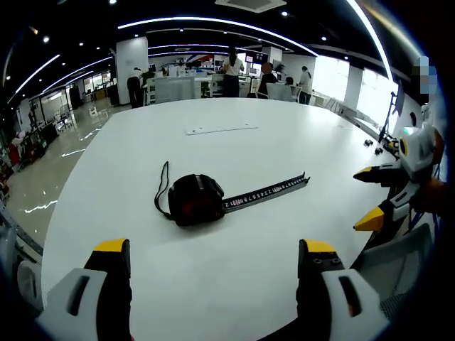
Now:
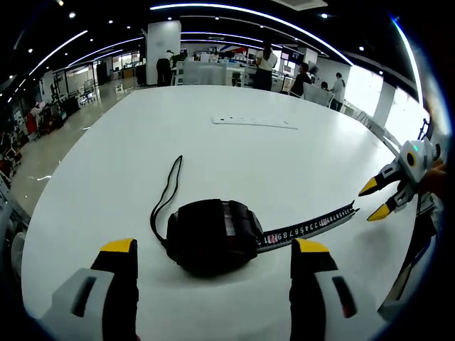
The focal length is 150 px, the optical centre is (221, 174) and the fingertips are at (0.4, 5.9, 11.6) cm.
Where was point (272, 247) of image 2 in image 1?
[237, 207]
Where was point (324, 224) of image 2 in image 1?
[277, 190]
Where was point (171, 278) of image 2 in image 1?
[172, 236]
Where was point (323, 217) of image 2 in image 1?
[275, 185]
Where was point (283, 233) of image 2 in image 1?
[243, 198]
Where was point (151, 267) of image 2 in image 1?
[158, 233]
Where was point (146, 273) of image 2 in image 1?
[155, 237]
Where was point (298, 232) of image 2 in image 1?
[256, 197]
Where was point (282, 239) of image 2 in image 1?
[244, 202]
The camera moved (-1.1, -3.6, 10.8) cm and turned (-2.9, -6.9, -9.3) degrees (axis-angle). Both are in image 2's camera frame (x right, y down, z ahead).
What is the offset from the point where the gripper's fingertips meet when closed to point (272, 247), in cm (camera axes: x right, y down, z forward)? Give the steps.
Match in image 1: (237, 207)
Lens distortion: too large to triangulate
Depth by eye ≈ 16.6 cm
Right of the camera ≈ 6.4 cm
Down from the camera ≈ 9.3 cm
Offset = (right, down, depth) − fingertips = (6.4, 9.3, 16.6) − (0.4, 5.9, 11.6) = (6.0, 3.4, 5.0) cm
Between the fingers? no
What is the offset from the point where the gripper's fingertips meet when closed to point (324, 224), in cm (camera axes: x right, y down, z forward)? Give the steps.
Match in image 1: (277, 190)
Lens distortion: too large to triangulate
Depth by eye ≈ 18.4 cm
Right of the camera ≈ 16.0 cm
Down from the camera ≈ 7.7 cm
Offset = (right, down, depth) − fingertips = (16.0, 7.7, 18.4) − (0.4, 5.9, 11.6) = (15.6, 1.8, 6.8) cm
Between the fingers? no
